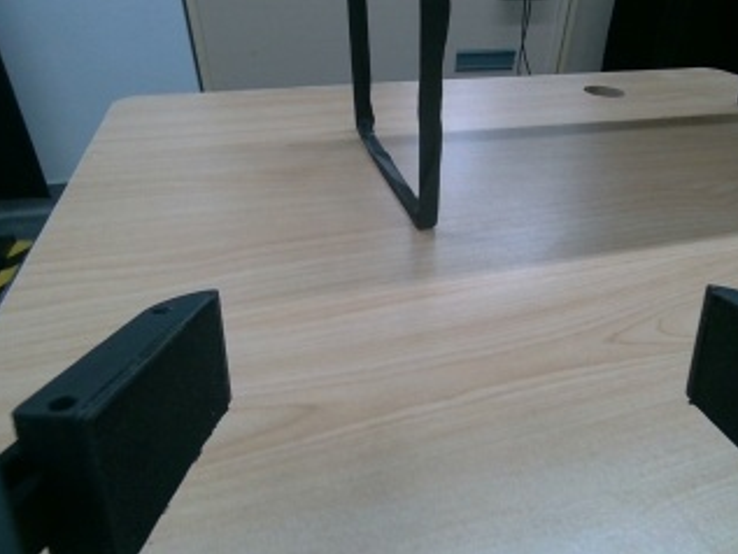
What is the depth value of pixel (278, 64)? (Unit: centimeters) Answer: ~154.4cm
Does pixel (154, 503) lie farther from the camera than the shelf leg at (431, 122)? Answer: no
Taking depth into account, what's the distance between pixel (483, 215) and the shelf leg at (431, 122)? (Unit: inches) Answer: ~3.4in
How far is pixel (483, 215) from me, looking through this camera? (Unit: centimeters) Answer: ~32.1cm
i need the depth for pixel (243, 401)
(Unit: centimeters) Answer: ~19.6cm
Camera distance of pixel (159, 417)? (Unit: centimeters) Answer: ~7.3cm
